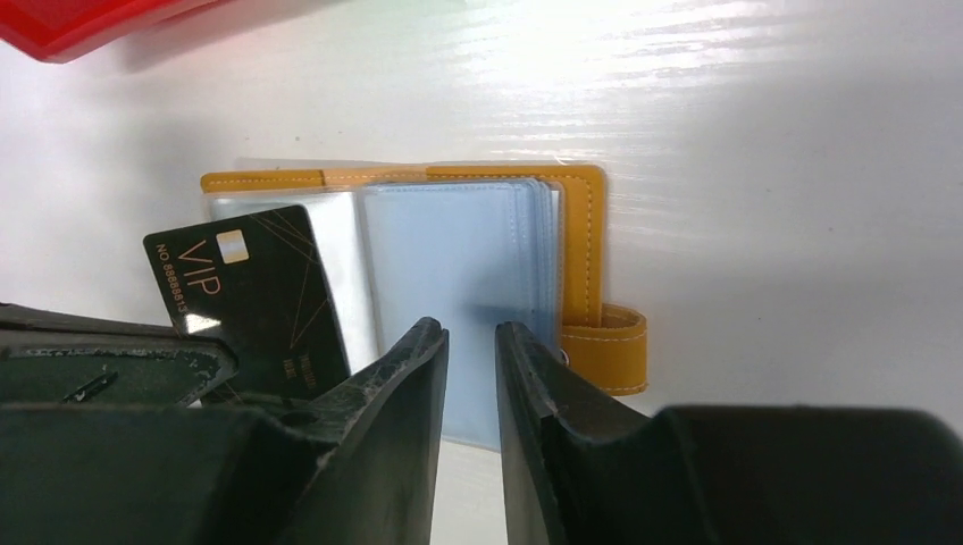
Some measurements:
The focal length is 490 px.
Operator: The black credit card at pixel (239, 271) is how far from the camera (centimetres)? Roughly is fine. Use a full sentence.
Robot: Relative to the camera, the black credit card at pixel (239, 271) sits at a depth of 18 centimetres.
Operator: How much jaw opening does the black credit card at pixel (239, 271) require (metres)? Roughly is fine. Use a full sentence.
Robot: Side to side, the width of the black credit card at pixel (239, 271) is about 0.06 metres.
